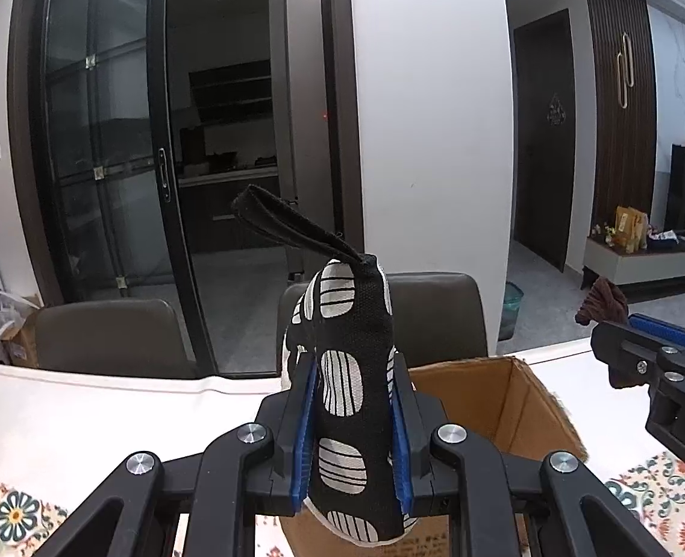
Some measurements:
Which is the closer of the two, the spot at pixel (264, 168) or the spot at pixel (97, 271)?
the spot at pixel (97, 271)
Report the depth difference of the spot at pixel (214, 12) with respect to the spot at pixel (626, 161).
0.58 m
Pick the nearer of the spot at pixel (112, 362) and the spot at pixel (214, 34).
the spot at pixel (112, 362)
Guess how far the spot at pixel (393, 207) is from the lens.
1.32 m
Estimate, in the real 3D scene, the distance from the spot at pixel (214, 12) to the spot at pixel (97, 271).
2.55 m
